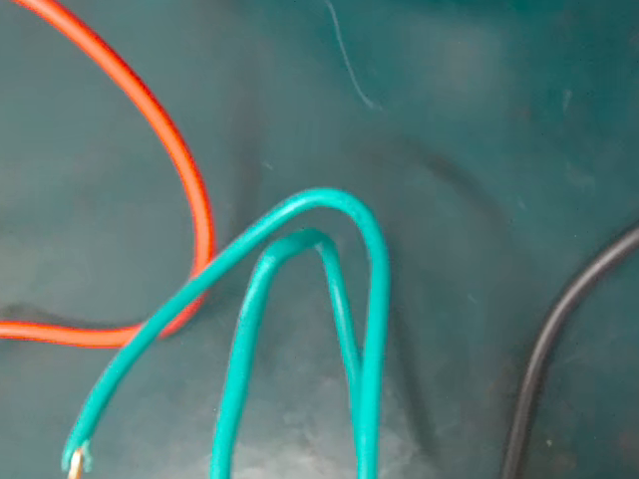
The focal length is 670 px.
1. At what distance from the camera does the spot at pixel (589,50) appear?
It's 4.7 in away.
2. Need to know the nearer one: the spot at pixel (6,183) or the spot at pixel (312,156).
Closer: the spot at pixel (312,156)
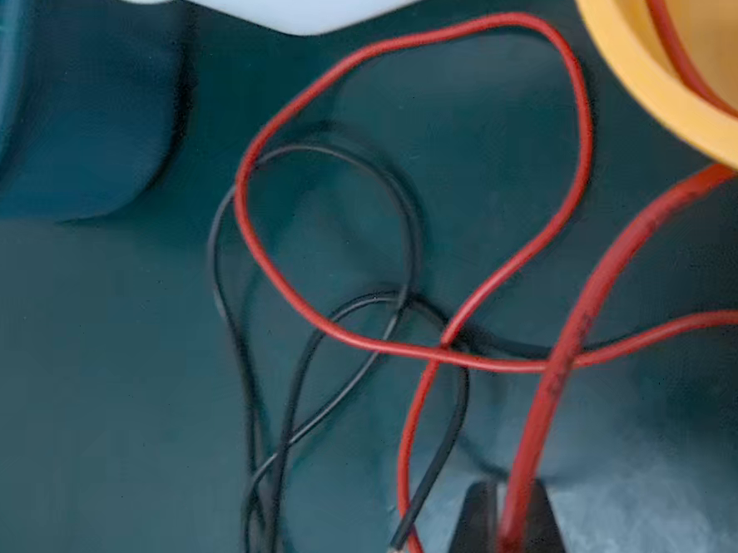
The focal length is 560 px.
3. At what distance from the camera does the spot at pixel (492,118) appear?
It's 6.5 in away.
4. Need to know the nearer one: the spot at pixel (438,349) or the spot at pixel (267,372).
Closer: the spot at pixel (438,349)
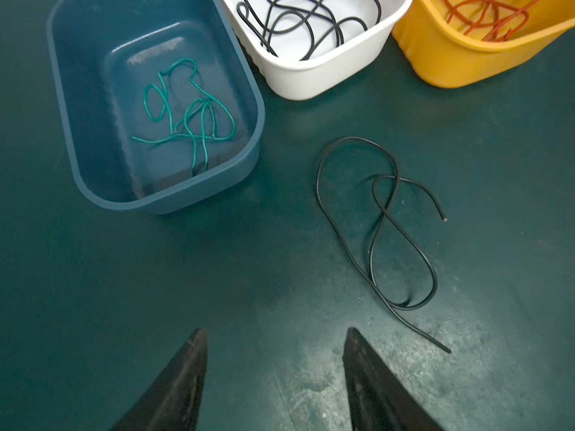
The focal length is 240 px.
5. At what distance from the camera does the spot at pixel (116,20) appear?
It's 10.2 in away.
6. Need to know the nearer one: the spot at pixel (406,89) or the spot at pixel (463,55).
Closer: the spot at pixel (463,55)
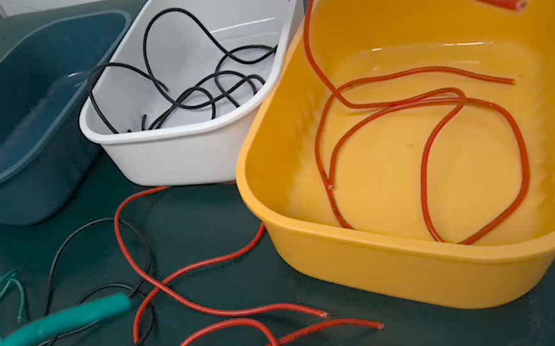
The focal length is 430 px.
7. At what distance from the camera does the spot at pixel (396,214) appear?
It's 11.3 in away.
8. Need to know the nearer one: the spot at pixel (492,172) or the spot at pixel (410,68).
Closer: the spot at pixel (492,172)
